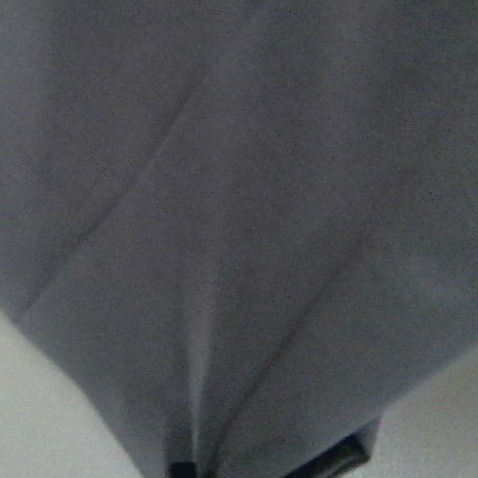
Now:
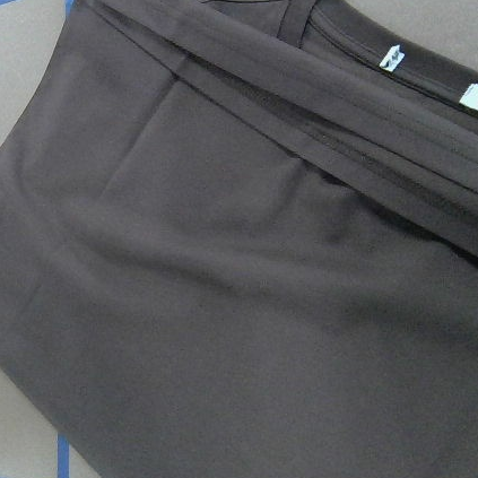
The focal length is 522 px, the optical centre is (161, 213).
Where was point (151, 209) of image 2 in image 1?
out of view
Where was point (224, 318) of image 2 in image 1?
out of view
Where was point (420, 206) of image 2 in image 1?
out of view
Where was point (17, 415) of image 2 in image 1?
out of view
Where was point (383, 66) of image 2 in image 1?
out of view
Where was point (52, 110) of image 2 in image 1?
out of view
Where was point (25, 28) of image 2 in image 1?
out of view
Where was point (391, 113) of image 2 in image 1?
out of view
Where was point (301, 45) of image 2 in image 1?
out of view
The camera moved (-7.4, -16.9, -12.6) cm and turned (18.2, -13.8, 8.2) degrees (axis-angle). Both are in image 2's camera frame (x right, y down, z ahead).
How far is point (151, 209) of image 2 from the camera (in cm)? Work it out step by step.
Match in image 1: out of view, so can't triangulate
Depth by eye ≈ 36.5 cm
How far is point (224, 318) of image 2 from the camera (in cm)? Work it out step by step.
Match in image 1: out of view, so can't triangulate
Depth by eye ≈ 33.6 cm
